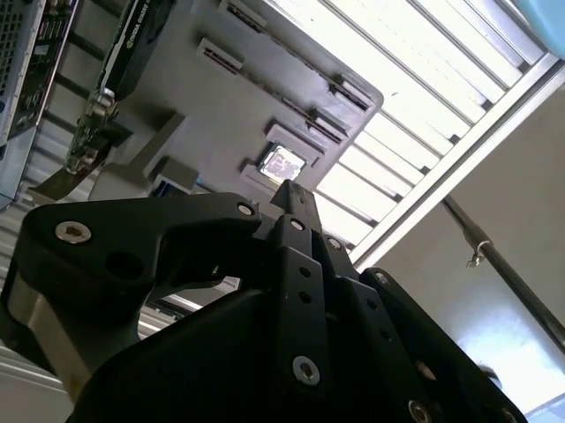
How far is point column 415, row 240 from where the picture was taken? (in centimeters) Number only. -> 138.1
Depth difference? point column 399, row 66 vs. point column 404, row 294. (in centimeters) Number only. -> 19.6
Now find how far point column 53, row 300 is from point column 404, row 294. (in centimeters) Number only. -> 9.3
